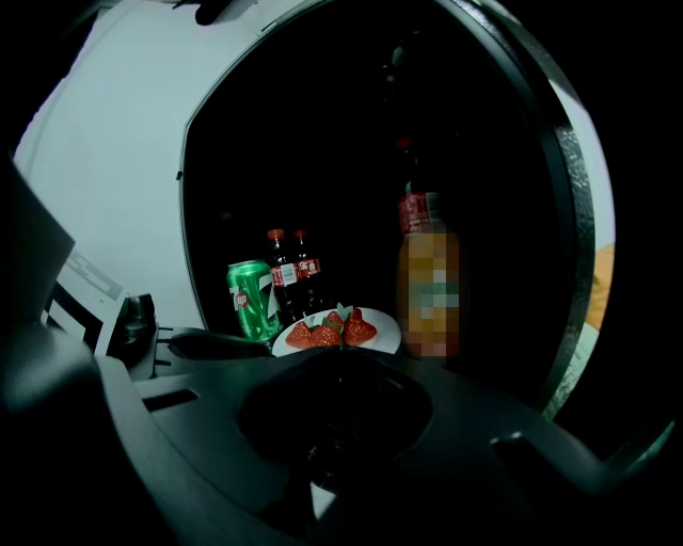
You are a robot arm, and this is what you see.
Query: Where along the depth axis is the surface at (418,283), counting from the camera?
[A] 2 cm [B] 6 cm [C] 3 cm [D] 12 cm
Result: [D]
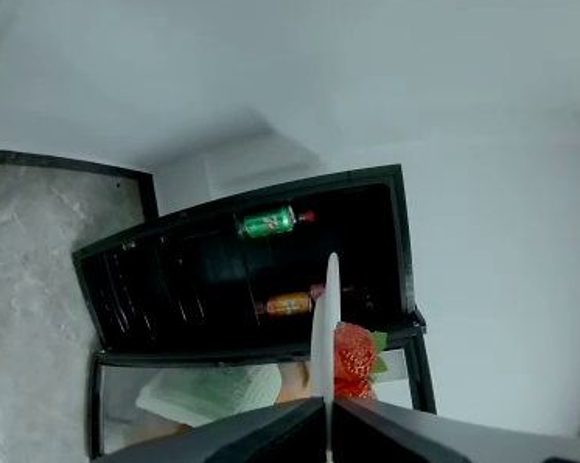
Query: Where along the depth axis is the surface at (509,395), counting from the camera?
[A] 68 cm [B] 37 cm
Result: [A]
